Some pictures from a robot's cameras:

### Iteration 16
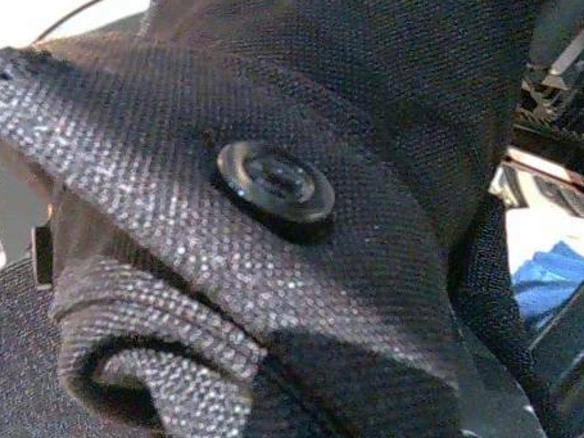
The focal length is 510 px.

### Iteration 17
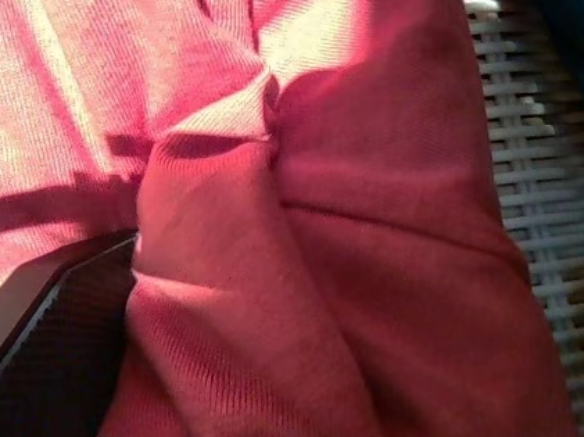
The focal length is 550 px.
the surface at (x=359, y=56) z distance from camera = 10.2 cm.
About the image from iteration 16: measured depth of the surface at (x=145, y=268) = 6.7 cm.
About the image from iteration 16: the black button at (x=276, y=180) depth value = 7.0 cm.
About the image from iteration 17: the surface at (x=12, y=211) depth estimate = 10.1 cm.
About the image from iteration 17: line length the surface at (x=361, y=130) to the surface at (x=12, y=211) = 6.5 cm.
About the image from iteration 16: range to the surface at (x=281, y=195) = 6.9 cm.
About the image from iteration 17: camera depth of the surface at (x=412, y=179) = 9.9 cm.
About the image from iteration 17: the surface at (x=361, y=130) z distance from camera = 10.0 cm.
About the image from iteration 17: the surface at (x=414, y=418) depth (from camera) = 9.1 cm.
